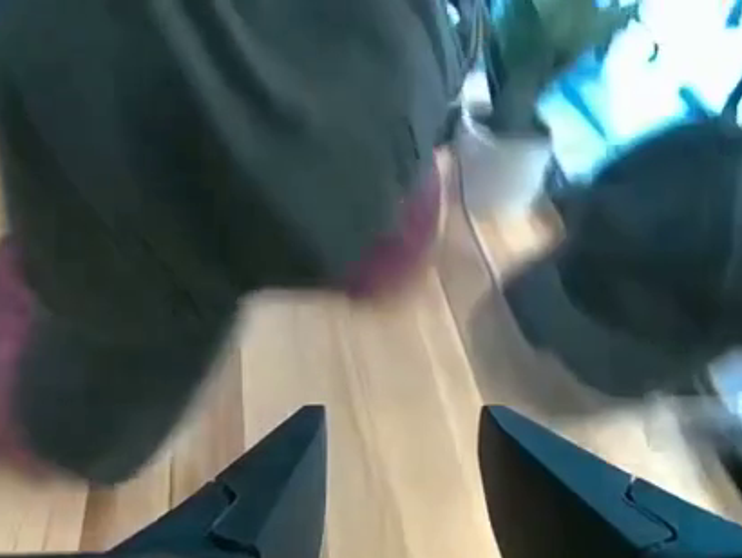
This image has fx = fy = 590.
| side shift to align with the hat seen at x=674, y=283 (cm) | 17.7 to the right |
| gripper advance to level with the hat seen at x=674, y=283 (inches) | 9.4 |
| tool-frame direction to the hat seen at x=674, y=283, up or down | down |
